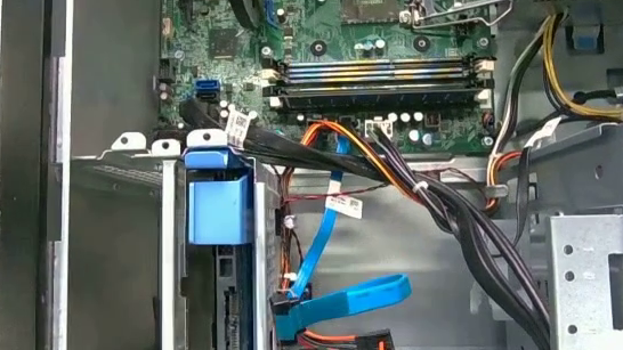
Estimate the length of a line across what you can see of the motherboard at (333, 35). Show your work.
Physical span ≈ 24.2 cm
Edges: (162, 35), (491, 35)
Span in the image = 491 - 162 = 329 px
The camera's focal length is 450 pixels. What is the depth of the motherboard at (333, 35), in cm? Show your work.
Depth = focal length × physical span / span in the image = 450 × 24.2 / 329 = 33.1 cm
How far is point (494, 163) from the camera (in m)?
0.300
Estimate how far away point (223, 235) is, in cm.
18.7
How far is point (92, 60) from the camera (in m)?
0.230
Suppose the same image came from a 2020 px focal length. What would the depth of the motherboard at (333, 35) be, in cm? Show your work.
Depth = focal length × physical span / span in the image = 2020 × 24.2 / 329 = 148.6 cm
